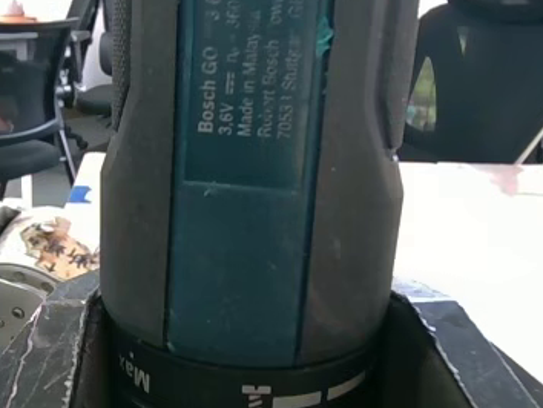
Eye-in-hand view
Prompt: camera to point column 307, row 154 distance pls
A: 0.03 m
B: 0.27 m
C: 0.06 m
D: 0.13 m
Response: C: 0.06 m

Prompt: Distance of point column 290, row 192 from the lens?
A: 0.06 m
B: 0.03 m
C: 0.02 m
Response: A: 0.06 m

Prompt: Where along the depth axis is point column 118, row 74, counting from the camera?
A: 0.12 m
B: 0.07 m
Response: B: 0.07 m

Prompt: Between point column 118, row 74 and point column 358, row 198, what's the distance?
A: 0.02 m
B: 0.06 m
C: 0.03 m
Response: C: 0.03 m

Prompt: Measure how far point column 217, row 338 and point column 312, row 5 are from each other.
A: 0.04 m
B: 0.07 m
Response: A: 0.04 m

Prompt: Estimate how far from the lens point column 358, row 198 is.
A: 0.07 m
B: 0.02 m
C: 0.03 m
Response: A: 0.07 m

